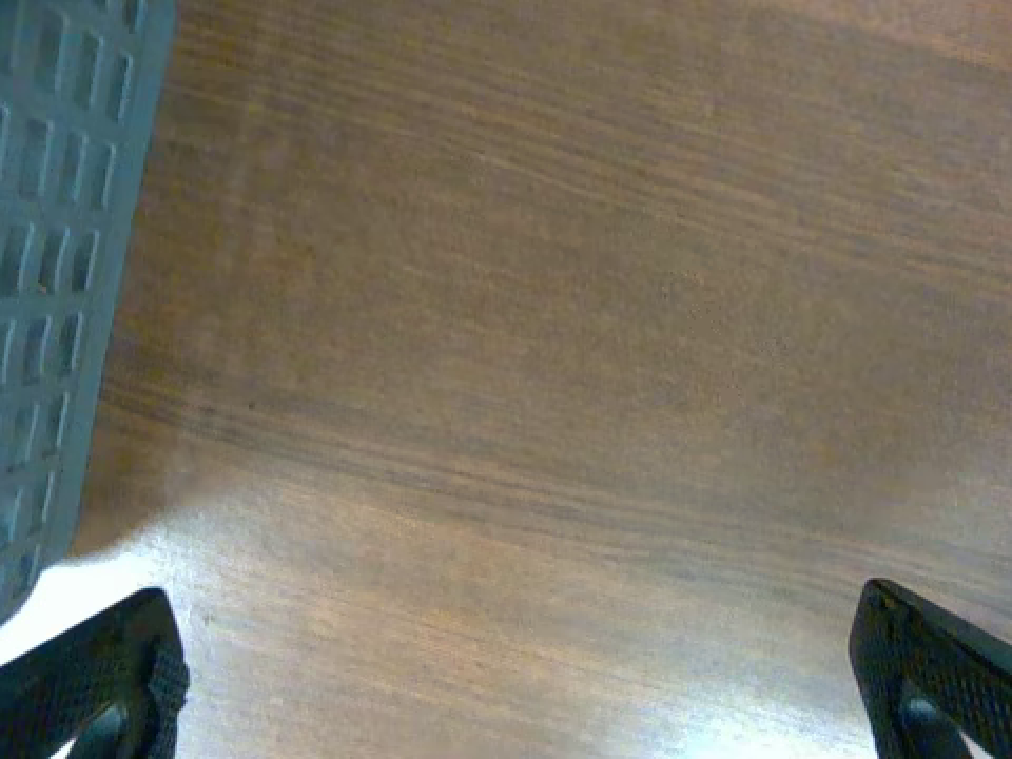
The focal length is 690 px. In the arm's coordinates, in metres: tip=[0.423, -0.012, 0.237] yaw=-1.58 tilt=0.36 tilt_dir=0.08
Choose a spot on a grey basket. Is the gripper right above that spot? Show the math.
Grey basket: pixel (1, 87)
Going straight down, the gripper lands at: (537, 402)
Gap right in the picture ≈ -0.174 m
Gap up in the picture ≈ 0.114 m
Picture right, in the arm's axes = (cos(yaw), sin(yaw)) = (cos(-1.58), sin(-1.58)) = (-0.009, -1.000)
Picture up, in the arm's axes = (-sin(yaw), cos(yaw)) = (1.000, -0.009)
Move = gap right × picture right + gap up × picture up = -0.174 × (-0.009, -1.000) + 0.114 × (1.000, -0.009) = (0.116, 0.173) m
Goal = tip + move = (0.423, -0.012) + (0.116, 0.173) = (0.539, 0.161) m
Length of the move = √(0.116² + 0.173²) = 0.208 m
Lined up (within 0.02 m)? 0.208 ≥ 0.02, so no
